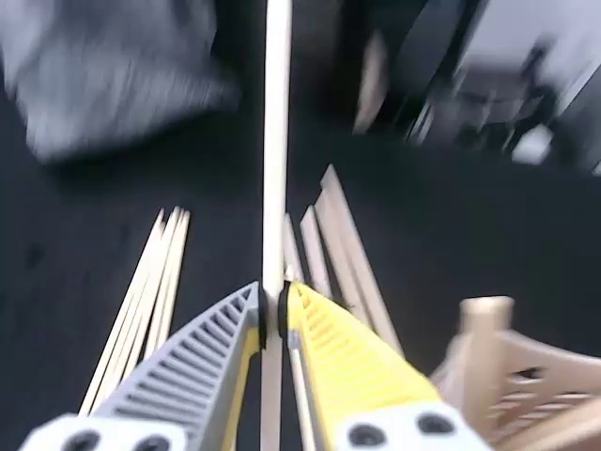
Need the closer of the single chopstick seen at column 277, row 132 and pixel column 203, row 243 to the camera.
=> It's the single chopstick seen at column 277, row 132.
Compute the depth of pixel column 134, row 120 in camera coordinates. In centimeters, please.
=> Close to 43.3 cm.
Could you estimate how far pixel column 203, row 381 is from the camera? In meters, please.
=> Maybe 0.089 m.
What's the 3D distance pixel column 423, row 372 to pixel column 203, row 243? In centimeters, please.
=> 20.4 cm
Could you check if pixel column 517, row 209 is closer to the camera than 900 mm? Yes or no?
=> Yes.
